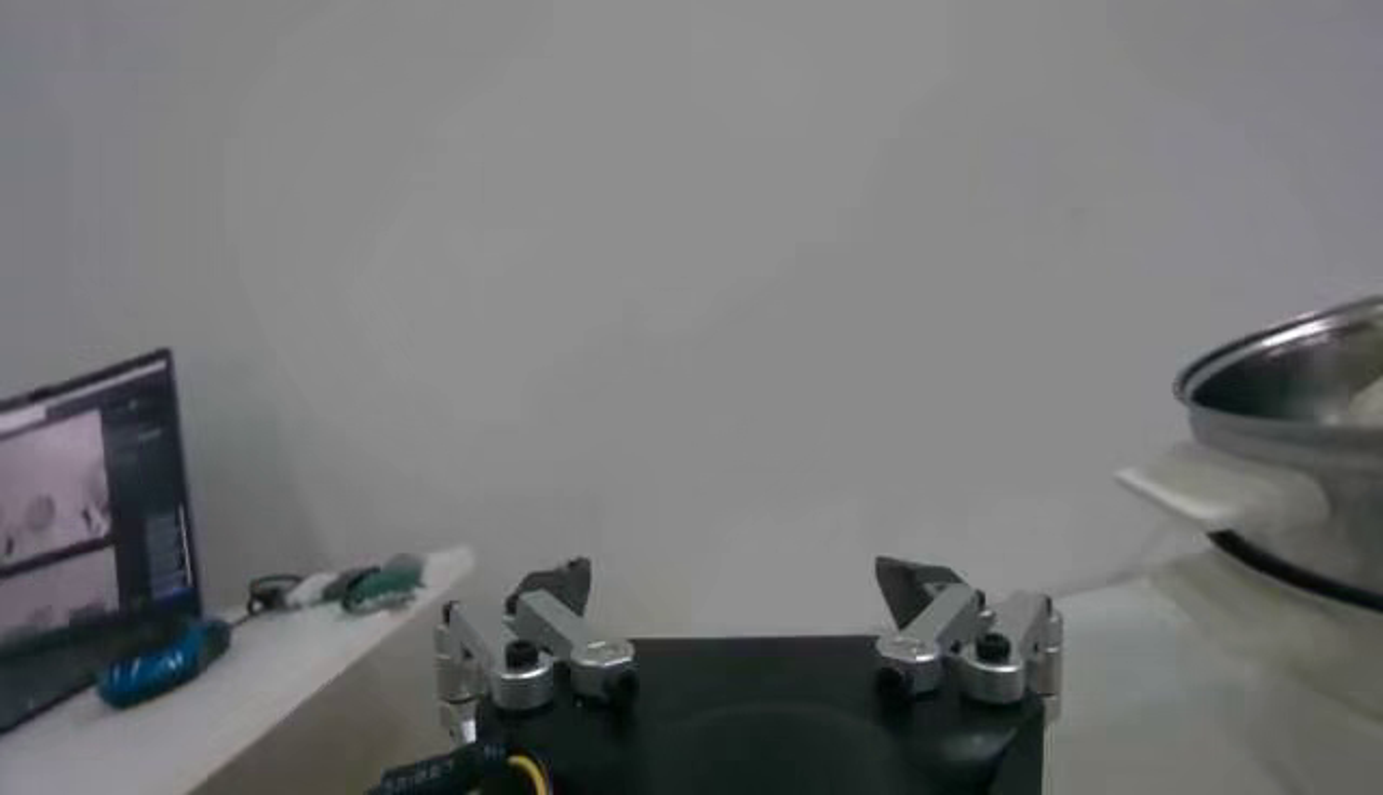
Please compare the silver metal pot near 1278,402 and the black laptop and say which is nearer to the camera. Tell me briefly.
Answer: The silver metal pot, I think.
